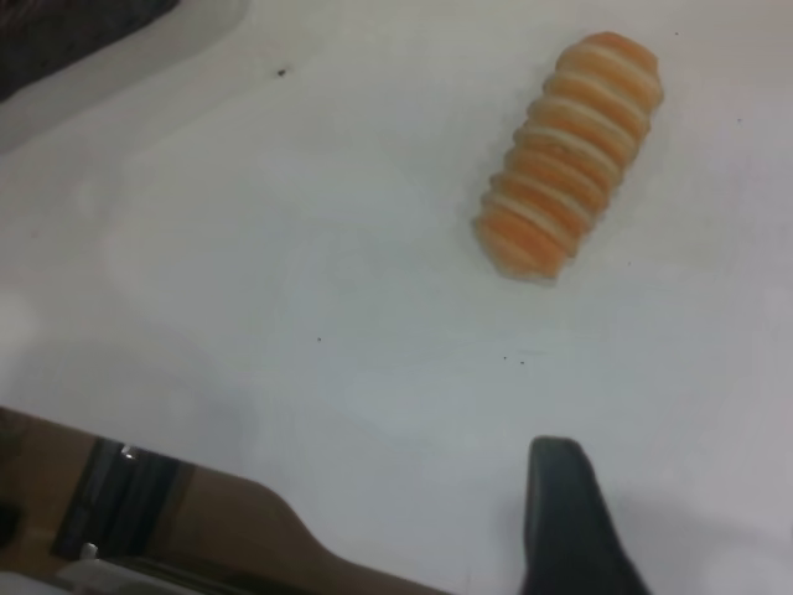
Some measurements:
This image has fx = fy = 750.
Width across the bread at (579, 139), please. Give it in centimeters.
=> 6.2 cm
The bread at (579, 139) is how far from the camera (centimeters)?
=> 40.4 cm
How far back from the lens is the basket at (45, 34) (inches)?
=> 19.5 in
